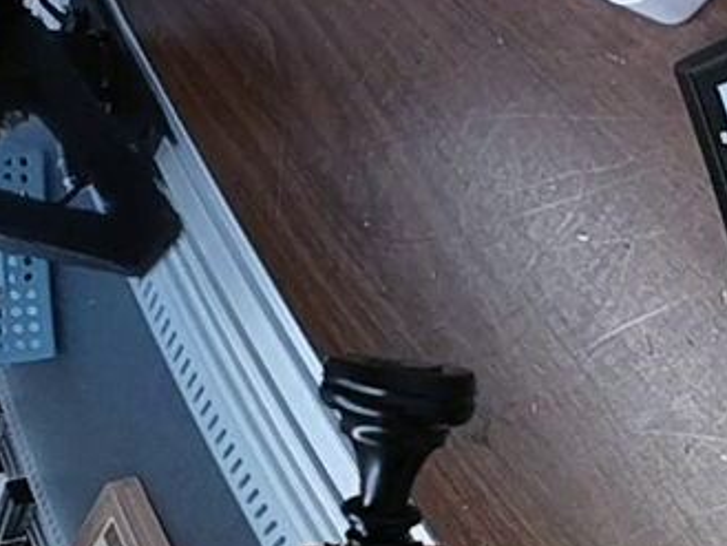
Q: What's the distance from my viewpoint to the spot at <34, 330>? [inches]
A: approx. 24.6in
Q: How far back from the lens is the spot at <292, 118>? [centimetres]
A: approx. 39.5cm
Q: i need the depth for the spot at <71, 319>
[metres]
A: approx. 0.621m
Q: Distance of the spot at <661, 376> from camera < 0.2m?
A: nope
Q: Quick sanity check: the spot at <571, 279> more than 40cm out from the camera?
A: nope
